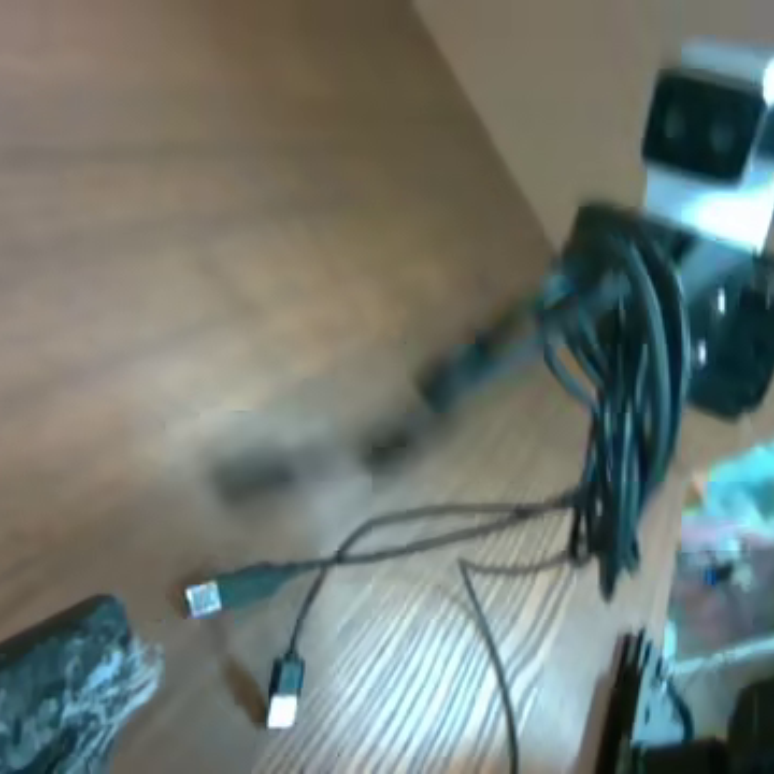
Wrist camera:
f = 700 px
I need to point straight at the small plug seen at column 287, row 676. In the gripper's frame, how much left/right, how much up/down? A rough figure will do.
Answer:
9 cm left, then 19 cm down
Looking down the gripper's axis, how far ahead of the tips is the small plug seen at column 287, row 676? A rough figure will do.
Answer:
about 16 cm
